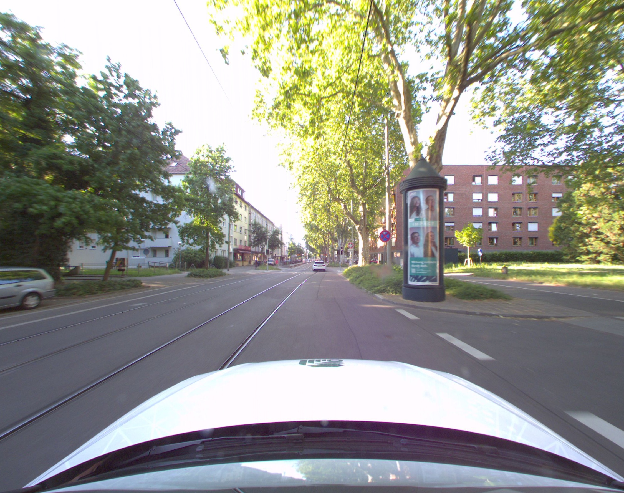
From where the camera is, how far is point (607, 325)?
596cm

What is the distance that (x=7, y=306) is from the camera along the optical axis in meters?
8.85

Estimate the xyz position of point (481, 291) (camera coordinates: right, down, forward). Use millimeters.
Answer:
(6205, 1635, 9673)

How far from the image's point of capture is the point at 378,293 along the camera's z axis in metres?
11.7

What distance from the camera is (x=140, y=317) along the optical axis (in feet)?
24.3

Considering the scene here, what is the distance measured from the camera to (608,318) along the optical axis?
652 cm

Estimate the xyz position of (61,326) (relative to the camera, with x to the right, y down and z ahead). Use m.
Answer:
(-5.95, 1.88, 6.45)

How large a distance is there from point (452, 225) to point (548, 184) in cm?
2129

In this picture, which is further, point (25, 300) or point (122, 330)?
point (25, 300)

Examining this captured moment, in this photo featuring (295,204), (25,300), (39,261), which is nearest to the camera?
(25,300)

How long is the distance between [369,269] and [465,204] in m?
43.6

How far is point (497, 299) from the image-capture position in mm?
9224

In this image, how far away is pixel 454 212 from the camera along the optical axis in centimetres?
5468

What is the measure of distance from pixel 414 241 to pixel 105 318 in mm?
9706

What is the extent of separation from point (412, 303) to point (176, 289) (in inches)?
490

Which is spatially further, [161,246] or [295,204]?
[161,246]

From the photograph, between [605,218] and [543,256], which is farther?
[543,256]

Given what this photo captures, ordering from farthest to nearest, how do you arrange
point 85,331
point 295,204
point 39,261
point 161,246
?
1. point 161,246
2. point 295,204
3. point 39,261
4. point 85,331

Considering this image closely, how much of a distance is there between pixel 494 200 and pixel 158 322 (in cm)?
6393

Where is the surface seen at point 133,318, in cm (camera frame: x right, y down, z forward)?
(-467, 188, 706)

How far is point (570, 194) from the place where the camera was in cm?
3576

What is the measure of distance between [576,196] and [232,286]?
43877 millimetres

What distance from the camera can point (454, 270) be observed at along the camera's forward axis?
2692 cm
